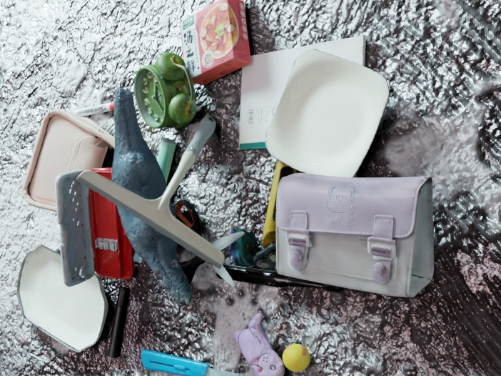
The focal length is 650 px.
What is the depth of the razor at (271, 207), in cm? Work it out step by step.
Edges: (286, 165), (263, 267)
Physical size parallel to the image plane ≈ 15.5 cm
Apparent size = √((286 - 263)² + (267 - 165)²) = 105 px
Depth = focal length · physical size / apparent size = 650 · 15.5 / 105 = 96.0 cm
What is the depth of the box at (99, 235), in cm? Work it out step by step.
Edges: (72, 172), (84, 281)
Physical size parallel to the image plane ≈ 19.0 cm
Apparent size = √((84 - 72)² + (281 - 172)²) = 110 px
Depth = focal length · physical size / apparent size = 650 · 19.0 / 110 = 112.3 cm
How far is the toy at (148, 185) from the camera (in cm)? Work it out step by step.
Edges: (123, 88), (174, 299)
Physical size parallel to the image plane ≈ 35.2 cm
Apparent size = √((174 - 123)² + (299 - 88)²) = 217 px
Depth = focal length · physical size / apparent size = 650 · 35.2 / 217 = 105.4 cm
